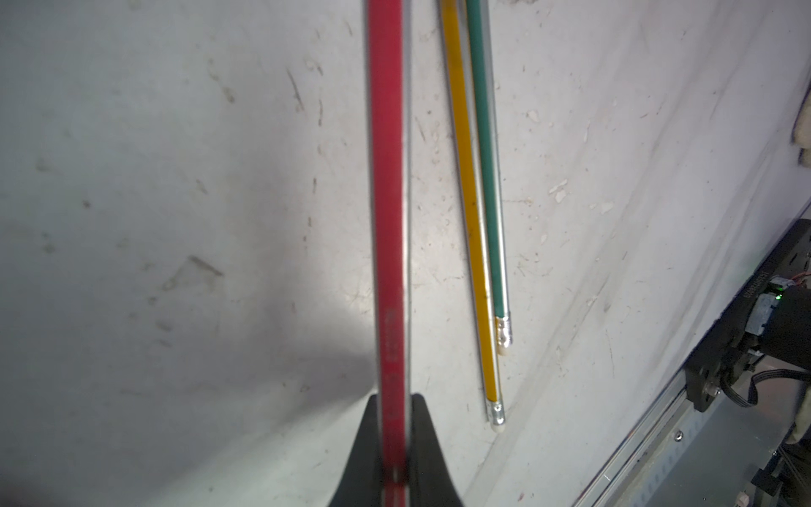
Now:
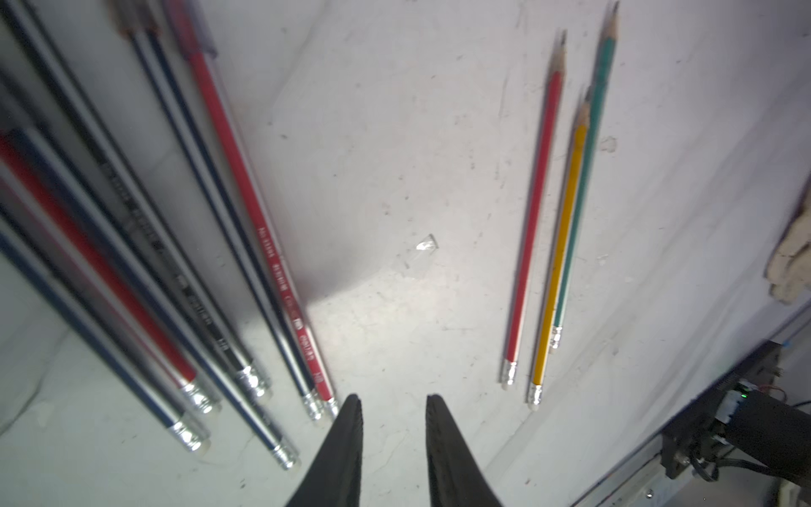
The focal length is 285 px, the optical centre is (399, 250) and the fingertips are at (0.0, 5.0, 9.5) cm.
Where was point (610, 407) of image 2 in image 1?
[611, 373]
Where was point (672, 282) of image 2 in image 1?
[670, 191]
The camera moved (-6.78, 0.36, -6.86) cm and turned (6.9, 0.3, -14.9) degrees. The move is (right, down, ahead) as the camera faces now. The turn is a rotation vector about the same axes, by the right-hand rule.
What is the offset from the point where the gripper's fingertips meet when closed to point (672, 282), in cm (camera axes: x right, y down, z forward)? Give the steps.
Match in image 1: (670, 191)
Lens distortion: small, but non-square pixels can throw off triangulation
Estimated depth ≈ 23.3 cm
Right of the camera = (x - centre x) × depth / focal length = (672 - 399) × 23.3 / 285 = 22.3 cm
Down from the camera = (y - centre y) × depth / focal length = (282 - 250) × 23.3 / 285 = 2.6 cm
Offset = (right, down, depth) - fingertips = (22.3, 2.6, 23.3) - (0.0, 5.0, 9.5) = (22.3, -2.4, 13.8) cm
Is that point where the fingertips would close? no
